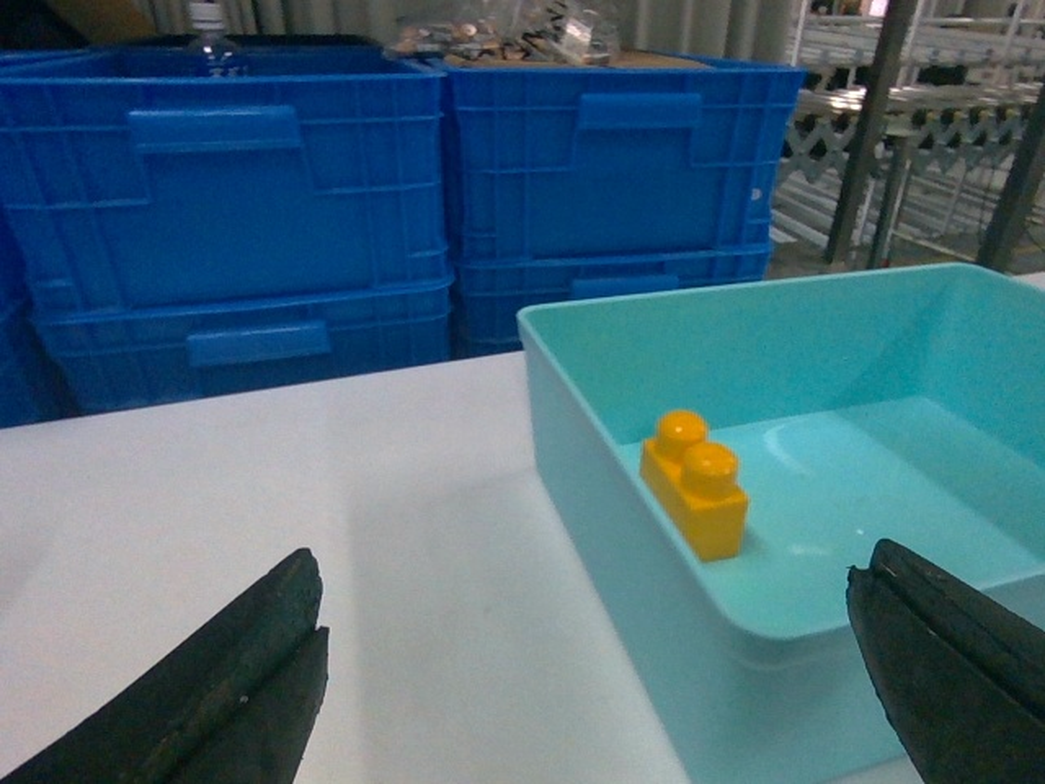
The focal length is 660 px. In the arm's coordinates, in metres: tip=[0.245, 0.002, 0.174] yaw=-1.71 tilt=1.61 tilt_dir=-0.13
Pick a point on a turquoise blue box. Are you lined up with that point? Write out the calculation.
Turquoise blue box: at (876, 399)
Going straight down, the gripper lands: below the picture
Gap right in the picture ~ 0.226 m
Gap up in the picture ~ 0.328 m
Picture right, in the arm's axes = (cos(yaw), sin(yaw)) = (cos(-1.71), sin(-1.71)) = (-0.139, -0.990)
Picture up, in the arm's axes = (-sin(yaw), cos(yaw)) = (0.990, -0.139)
Move = gap right * picture right + gap up * picture up = 0.226 * (-0.139, -0.990) + 0.328 * (0.990, -0.139) = (0.293, -0.269) m
New position = tip + move = (0.245, 0.002) + (0.293, -0.269) = (0.538, -0.267) m
Length of the move = sqrt(0.293**2 + (-0.269)**2) = 0.398 m
Lined up (within 0.02 m)? 0.398 >= 0.02, so no
